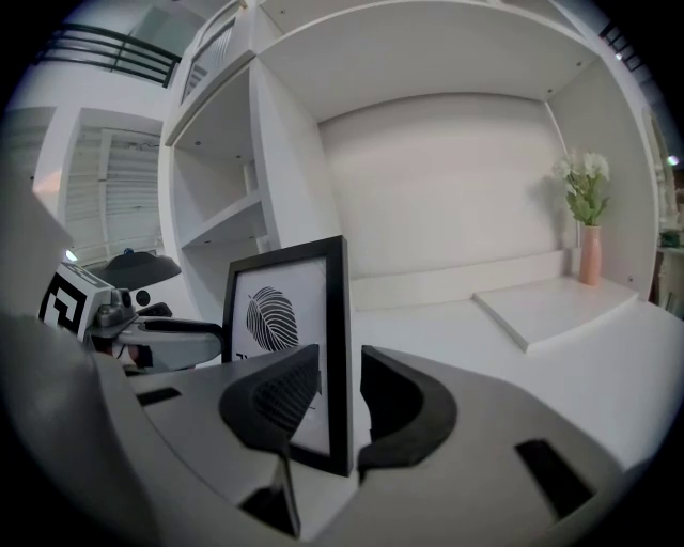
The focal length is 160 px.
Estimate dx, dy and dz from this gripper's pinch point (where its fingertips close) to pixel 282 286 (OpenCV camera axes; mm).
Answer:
(-46, -38, 35)

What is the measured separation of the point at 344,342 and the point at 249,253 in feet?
1.40

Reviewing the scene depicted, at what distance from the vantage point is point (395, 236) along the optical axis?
358mm

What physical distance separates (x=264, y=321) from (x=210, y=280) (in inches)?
11.18

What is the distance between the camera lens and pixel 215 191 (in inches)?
13.01

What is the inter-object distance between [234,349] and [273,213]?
0.501 feet

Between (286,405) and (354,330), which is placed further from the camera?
(354,330)

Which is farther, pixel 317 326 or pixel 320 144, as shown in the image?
pixel 320 144

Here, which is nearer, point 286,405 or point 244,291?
point 286,405

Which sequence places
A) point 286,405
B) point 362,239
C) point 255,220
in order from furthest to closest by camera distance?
point 362,239, point 255,220, point 286,405

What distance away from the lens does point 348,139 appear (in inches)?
13.16

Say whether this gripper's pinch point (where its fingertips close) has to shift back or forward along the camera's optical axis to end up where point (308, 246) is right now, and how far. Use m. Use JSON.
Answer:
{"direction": "forward", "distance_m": 0.033}

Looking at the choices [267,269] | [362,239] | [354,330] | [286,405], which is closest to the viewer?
[286,405]

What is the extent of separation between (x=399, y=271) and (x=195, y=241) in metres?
0.44

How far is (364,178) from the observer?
349 mm

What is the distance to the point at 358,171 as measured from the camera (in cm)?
34.9

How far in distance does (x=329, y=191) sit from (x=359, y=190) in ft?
0.23

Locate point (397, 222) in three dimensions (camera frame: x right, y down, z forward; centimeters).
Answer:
(12.9, -10.9, 35.1)

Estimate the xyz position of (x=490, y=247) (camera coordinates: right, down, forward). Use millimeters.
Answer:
(344, -53, 292)

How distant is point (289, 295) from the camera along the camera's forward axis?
0.14 m

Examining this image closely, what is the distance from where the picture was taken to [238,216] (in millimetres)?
192

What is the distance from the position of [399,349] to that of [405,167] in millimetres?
373

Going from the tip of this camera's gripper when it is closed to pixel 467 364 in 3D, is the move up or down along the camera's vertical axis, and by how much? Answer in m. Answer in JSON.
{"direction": "down", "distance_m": 0.071}

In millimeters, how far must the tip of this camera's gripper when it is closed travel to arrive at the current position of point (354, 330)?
224

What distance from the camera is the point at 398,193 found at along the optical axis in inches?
13.21

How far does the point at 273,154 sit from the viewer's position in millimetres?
161

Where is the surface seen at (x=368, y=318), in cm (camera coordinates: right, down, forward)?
(6.1, 10.9, 35.0)
